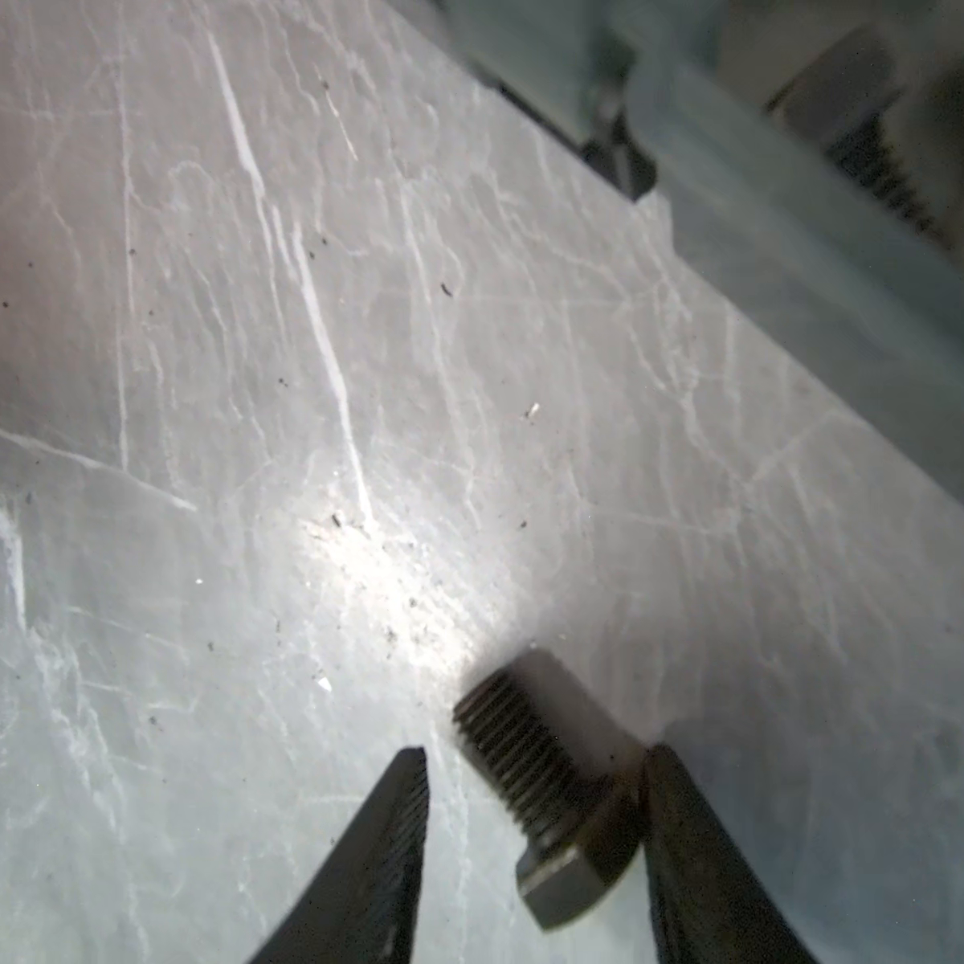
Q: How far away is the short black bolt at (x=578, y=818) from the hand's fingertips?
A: Looks like 0.011 m.
